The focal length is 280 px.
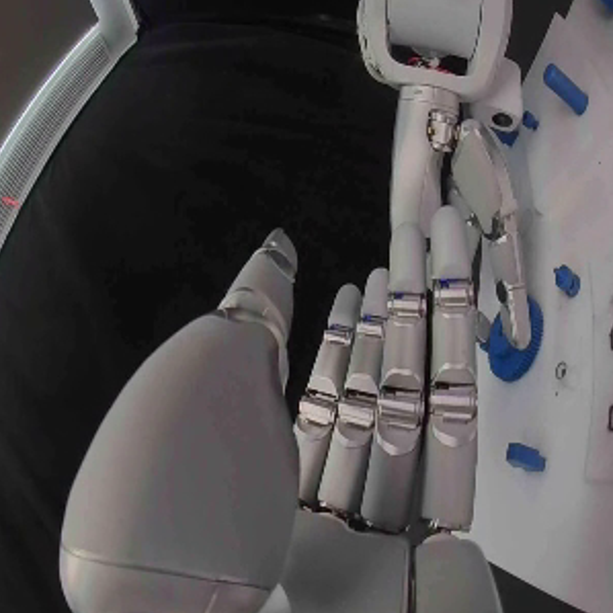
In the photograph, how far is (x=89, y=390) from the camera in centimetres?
52.8

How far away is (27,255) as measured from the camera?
2.143 feet

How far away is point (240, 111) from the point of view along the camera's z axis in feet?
2.566

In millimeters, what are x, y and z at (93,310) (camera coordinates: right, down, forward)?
(-556, -5, 592)

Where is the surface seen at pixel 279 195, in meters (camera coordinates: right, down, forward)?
(-0.063, -0.226, 0.691)

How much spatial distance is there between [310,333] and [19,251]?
1.073 meters

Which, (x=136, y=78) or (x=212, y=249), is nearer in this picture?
(x=212, y=249)

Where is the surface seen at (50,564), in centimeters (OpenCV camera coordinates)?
(-63.9, 52.2, 37.2)

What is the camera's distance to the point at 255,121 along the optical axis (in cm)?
76.7

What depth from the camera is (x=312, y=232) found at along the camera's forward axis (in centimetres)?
66.2

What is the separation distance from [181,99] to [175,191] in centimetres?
35.4

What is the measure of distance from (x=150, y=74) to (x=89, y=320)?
864mm

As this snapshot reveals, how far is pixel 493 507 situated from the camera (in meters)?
0.166

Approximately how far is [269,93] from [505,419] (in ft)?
2.988

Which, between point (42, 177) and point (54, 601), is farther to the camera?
point (42, 177)

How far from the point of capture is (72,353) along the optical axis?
554mm

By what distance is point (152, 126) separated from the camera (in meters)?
0.786

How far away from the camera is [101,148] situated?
2.553 ft

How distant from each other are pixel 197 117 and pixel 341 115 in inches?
17.53

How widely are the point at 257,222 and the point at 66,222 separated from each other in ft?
2.178
